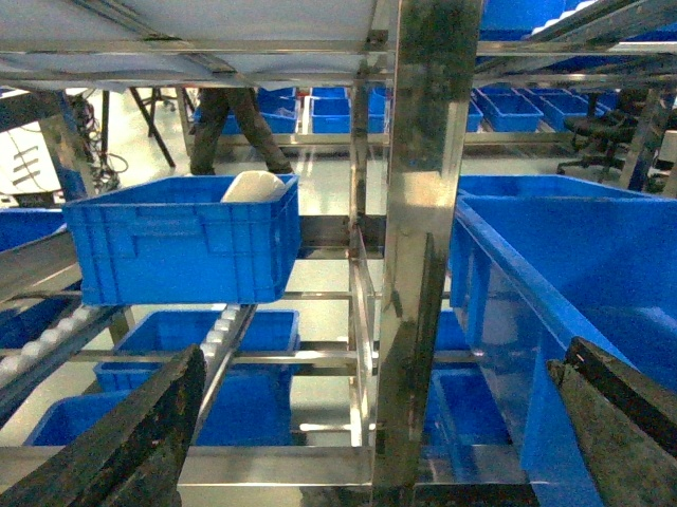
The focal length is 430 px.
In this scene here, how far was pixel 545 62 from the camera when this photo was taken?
1.775 ft

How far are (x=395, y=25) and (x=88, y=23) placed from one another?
285 mm

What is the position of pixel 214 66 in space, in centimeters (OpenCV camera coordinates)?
(-17.8, -26.7, 57.4)

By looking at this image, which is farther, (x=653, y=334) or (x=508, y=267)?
(x=653, y=334)

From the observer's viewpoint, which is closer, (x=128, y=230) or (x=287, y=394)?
(x=128, y=230)

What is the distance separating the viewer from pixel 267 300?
0.676m

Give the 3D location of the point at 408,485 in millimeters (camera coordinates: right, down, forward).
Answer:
(51, 183, 352)

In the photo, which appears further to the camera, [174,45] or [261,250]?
[261,250]

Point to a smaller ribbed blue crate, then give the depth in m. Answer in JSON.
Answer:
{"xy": [181, 248], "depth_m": 0.638}

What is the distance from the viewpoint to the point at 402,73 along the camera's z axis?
204mm

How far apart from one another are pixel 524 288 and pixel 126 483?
0.306 meters

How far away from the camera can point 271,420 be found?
0.931 m

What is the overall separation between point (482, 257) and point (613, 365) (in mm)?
408

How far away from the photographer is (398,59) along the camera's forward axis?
0.201 metres

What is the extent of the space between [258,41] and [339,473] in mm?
418

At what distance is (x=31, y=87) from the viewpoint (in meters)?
0.792

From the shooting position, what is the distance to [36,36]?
1.284 ft

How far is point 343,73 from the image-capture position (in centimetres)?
68.1

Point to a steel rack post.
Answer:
(423, 265)
